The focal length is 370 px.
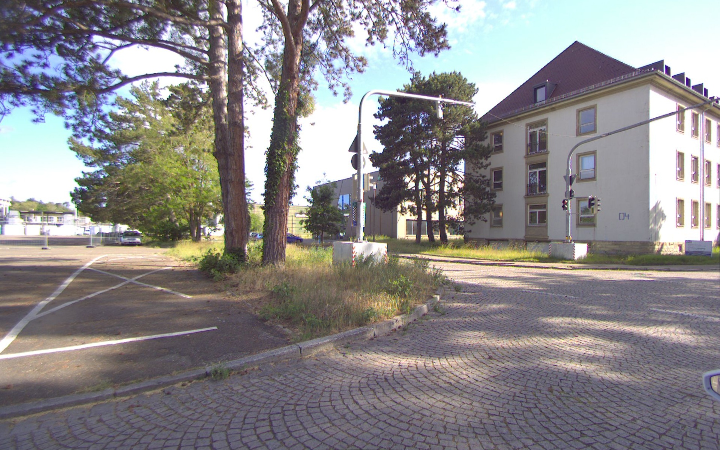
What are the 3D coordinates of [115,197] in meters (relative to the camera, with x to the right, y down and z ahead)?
(-26.78, -3.17, 39.98)

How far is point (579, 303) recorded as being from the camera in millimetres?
7924

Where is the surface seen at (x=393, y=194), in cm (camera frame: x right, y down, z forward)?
(280, -291, 3327)

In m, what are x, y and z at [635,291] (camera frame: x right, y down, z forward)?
(6.98, 1.56, 9.46)

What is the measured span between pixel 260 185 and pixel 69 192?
37.5 metres

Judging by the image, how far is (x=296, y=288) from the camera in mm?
7515

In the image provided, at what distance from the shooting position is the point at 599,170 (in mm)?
28092

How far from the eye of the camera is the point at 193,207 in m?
38.8

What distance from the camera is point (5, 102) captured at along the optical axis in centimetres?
893

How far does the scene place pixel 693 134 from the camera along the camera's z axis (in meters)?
30.5

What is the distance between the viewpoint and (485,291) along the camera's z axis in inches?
364

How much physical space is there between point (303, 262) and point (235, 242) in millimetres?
2159

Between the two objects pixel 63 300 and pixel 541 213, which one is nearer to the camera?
pixel 63 300

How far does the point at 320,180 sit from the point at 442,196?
15.7 meters

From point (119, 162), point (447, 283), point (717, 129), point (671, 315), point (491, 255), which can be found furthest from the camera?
point (119, 162)

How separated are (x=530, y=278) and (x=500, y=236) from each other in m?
25.2

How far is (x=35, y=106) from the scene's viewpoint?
9.46 meters

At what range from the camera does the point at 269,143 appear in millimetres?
10888

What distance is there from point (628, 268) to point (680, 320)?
1100 cm

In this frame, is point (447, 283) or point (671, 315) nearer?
point (671, 315)

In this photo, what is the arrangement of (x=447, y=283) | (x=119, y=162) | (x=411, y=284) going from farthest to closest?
(x=119, y=162) > (x=447, y=283) > (x=411, y=284)

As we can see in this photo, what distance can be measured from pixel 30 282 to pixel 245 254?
16.6ft

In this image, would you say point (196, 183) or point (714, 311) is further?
point (196, 183)
